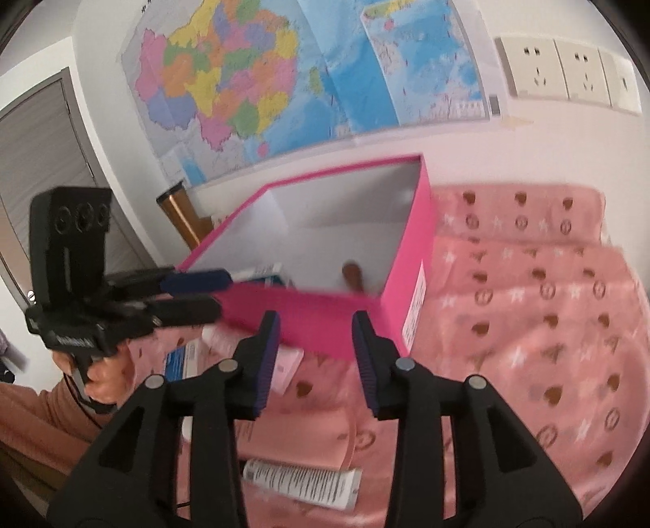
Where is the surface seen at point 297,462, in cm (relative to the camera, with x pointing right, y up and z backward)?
(-1.4, -16.3, -14.7)

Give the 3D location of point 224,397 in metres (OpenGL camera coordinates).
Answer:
(-0.028, -0.043, -0.064)

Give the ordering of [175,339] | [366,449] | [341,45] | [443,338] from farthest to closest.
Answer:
[175,339] → [341,45] → [443,338] → [366,449]

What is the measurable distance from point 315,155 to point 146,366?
0.469 metres

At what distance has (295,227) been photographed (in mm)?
497

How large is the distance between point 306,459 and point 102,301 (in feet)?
0.608

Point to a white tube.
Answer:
(301, 483)

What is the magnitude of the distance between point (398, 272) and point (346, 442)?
141 mm

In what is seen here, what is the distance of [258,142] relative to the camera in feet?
1.494

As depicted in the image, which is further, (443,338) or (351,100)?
(351,100)

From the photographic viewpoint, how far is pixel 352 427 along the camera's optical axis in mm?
169

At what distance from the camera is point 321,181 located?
0.395 metres

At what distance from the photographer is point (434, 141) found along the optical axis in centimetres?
29.7

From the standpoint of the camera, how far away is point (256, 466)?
0.143 metres

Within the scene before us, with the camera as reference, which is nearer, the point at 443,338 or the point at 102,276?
the point at 102,276

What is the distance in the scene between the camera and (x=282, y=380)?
230 millimetres

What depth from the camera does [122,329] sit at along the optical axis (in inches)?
3.92

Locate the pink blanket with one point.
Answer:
(549, 284)

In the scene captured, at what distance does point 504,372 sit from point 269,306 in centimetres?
21.9
